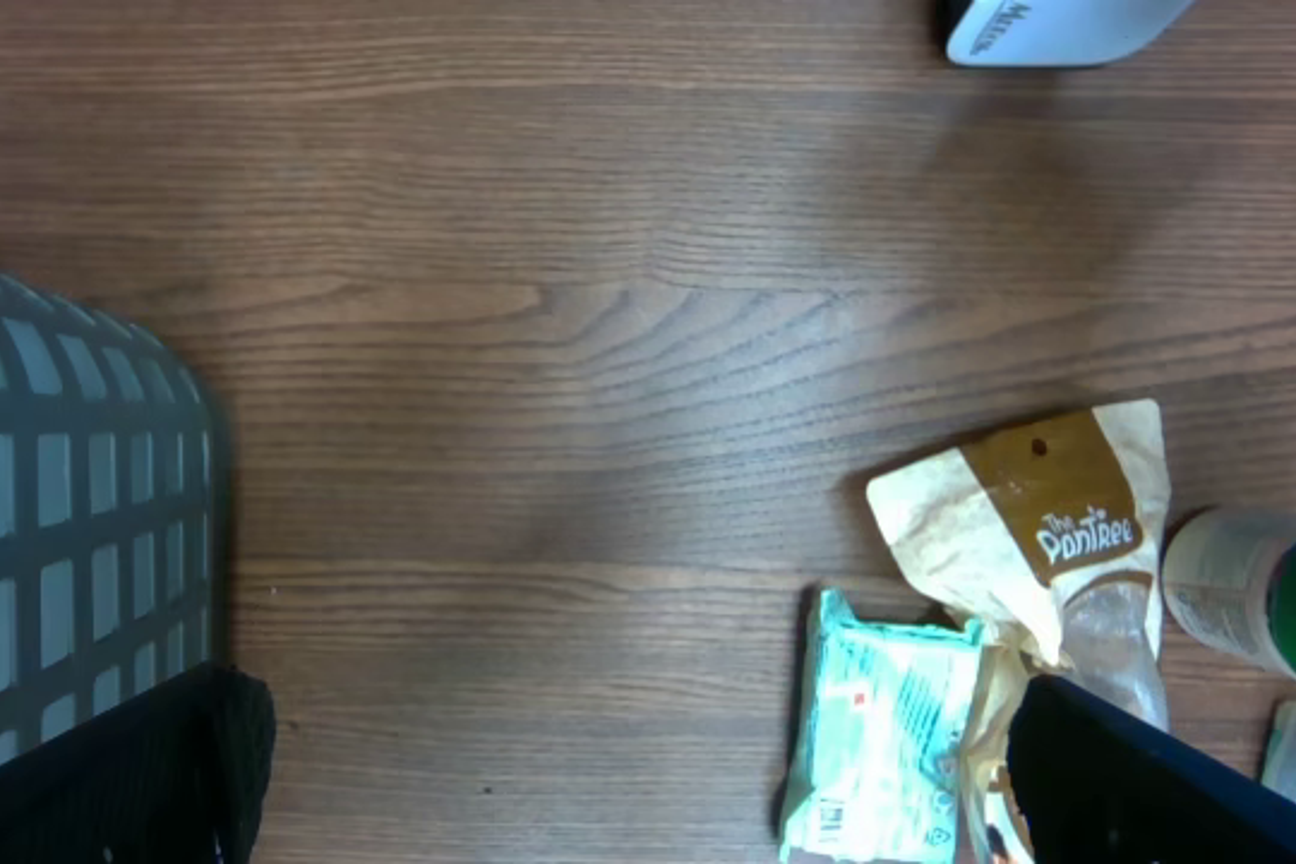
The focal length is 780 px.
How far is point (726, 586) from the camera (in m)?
0.351
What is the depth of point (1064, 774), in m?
0.084
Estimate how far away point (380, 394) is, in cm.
34.3
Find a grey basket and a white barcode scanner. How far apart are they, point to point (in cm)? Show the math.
Grey basket: pixel (44, 493), depth ≈ 19.7 cm
White barcode scanner: pixel (1095, 44), depth ≈ 32.6 cm
Gap in the image plane ≈ 39.0 cm
Depth gap = 32.6 - 19.7 = 12.9 cm
Distance = sqrt(gap in the image plane^2 + depth gap^2) = sqrt(39.0^2 + 12.9^2) = 41.1 cm
